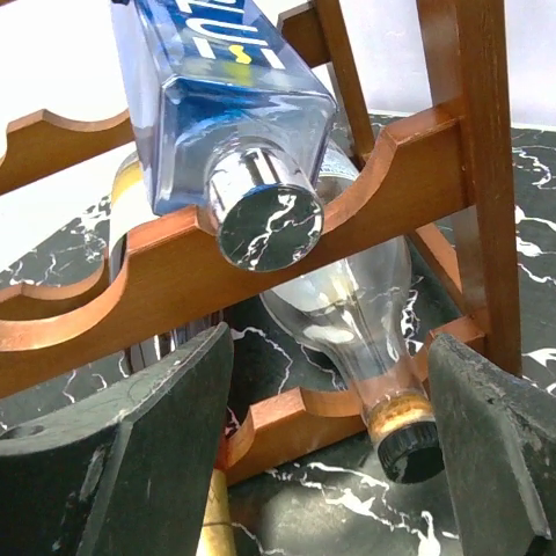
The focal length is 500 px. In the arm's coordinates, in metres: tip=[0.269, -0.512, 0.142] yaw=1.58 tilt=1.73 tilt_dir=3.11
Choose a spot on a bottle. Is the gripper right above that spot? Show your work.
Bottle: at (232, 104)
Where the gripper would land: (374, 461)
Gap right in the picture ~ -0.016 m
Gap up in the picture ~ 0.056 m
Picture right, in the arm's axes = (cos(yaw), sin(yaw)) = (cos(1.58), sin(1.58)) = (-0.009, 1.000)
Picture up, in the arm's axes = (-sin(yaw), cos(yaw)) = (-1.000, -0.009)
Move = gap right * picture right + gap up * picture up = -0.016 * (-0.009, 1.000) + 0.056 * (-1.000, -0.009) = (-0.056, -0.017) m
New position = tip + move = (0.269, -0.512) + (-0.056, -0.017) = (0.213, -0.529) m
Length of the move = sqrt((-0.056)**2 + (-0.017)**2) = 0.059 m
Lined up (within 0.02 m)? 0.059 >= 0.02, so no
